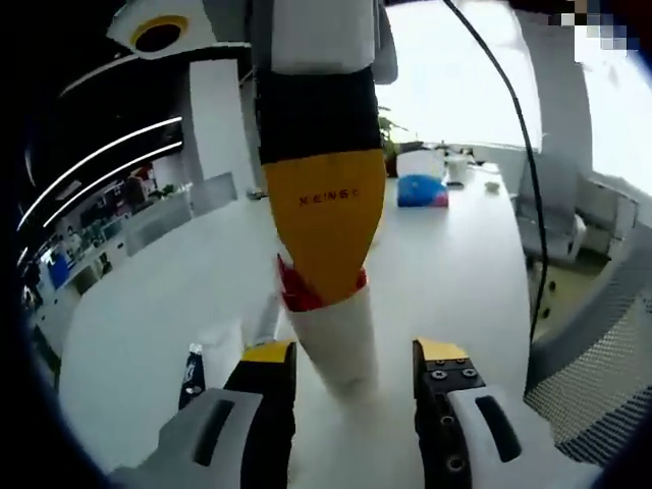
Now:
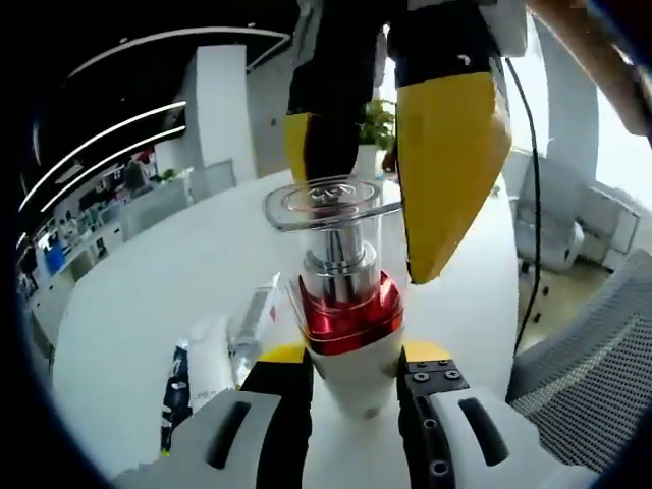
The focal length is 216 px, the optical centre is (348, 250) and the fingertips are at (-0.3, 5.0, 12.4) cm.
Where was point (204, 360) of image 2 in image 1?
[221, 363]
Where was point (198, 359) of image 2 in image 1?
[214, 362]
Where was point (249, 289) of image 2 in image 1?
[260, 294]
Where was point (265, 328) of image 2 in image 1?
[282, 328]
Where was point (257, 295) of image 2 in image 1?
[271, 298]
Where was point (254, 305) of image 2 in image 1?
[270, 307]
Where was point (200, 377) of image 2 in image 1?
[217, 380]
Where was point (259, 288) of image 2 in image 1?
[272, 291]
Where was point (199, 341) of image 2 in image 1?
[214, 345]
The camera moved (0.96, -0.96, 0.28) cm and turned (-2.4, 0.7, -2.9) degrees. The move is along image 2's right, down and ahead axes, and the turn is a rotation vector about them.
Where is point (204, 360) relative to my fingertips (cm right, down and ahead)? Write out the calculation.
Match in image 1: (221, 363)
Lens distortion: too large to triangulate
Estimated depth ≈ 15.3 cm
Right of the camera ≈ -13.8 cm
Down from the camera ≈ 10.5 cm
Offset = (right, down, depth) - fingertips = (-13.8, 10.5, 15.3) - (-0.3, 5.0, 12.4) = (-13.5, 5.5, 2.9) cm
If I closed now, would that point be between the fingertips? no
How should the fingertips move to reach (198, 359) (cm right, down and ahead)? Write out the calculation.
Match in image 1: (214, 362)
Lens distortion: too large to triangulate
Estimated depth ≈ 15.4 cm
Right of the camera ≈ -14.8 cm
Down from the camera ≈ 10.7 cm
Offset = (right, down, depth) - fingertips = (-14.8, 10.7, 15.4) - (-0.3, 5.0, 12.4) = (-14.5, 5.7, 3.0) cm
If I closed now, would that point be between the fingertips? no
